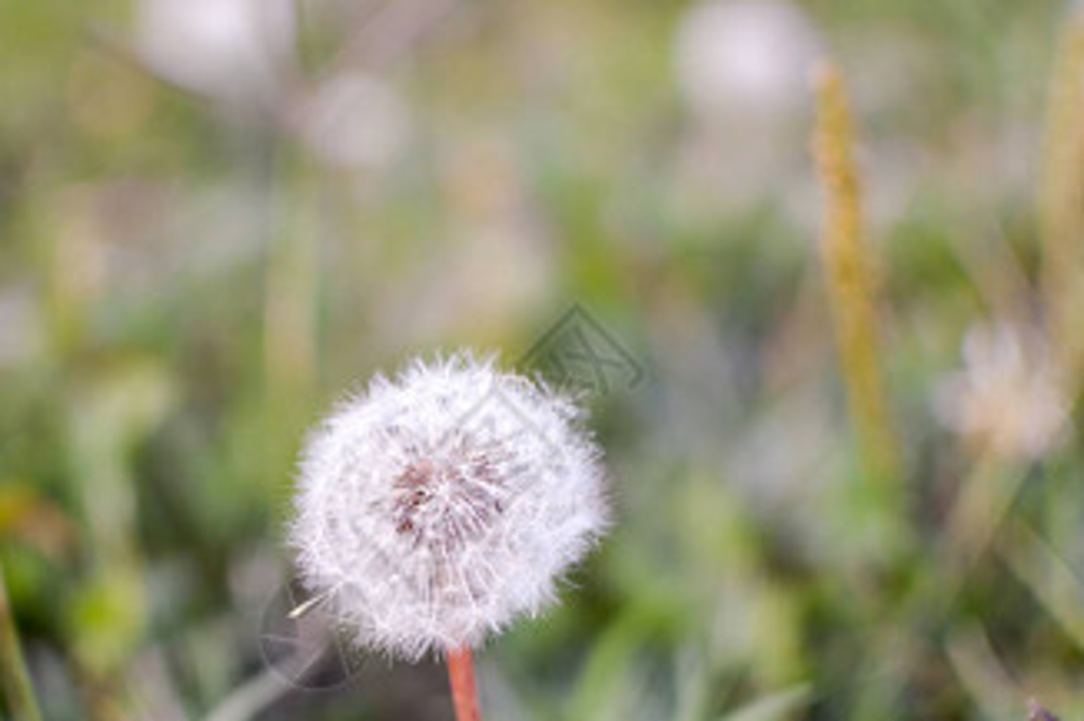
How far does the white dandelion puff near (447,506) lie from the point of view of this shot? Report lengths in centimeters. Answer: 25.2 centimeters
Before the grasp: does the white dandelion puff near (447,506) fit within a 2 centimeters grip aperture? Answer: Nope
